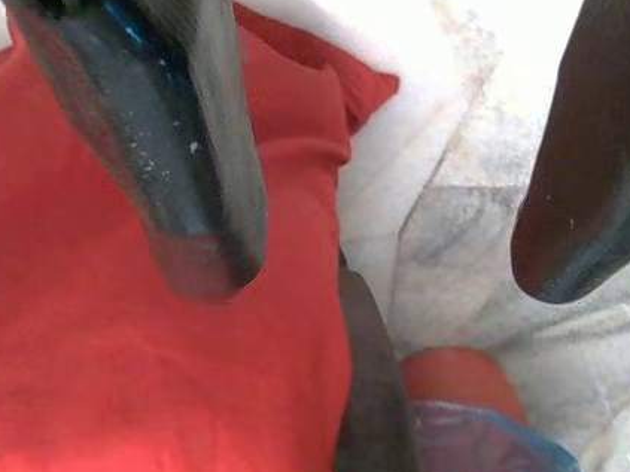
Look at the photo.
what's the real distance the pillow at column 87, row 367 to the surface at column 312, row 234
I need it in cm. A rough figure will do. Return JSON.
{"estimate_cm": 18}
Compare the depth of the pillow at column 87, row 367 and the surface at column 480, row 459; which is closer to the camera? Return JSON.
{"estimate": "pillow at column 87, row 367"}
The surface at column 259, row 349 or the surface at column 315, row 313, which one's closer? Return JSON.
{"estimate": "surface at column 259, row 349"}
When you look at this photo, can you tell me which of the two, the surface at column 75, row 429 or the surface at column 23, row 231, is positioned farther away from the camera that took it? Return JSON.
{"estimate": "surface at column 23, row 231"}
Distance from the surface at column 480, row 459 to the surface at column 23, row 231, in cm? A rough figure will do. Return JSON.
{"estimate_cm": 48}
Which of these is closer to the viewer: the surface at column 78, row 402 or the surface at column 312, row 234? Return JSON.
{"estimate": "surface at column 78, row 402"}
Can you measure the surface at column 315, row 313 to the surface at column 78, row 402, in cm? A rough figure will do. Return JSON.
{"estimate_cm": 14}
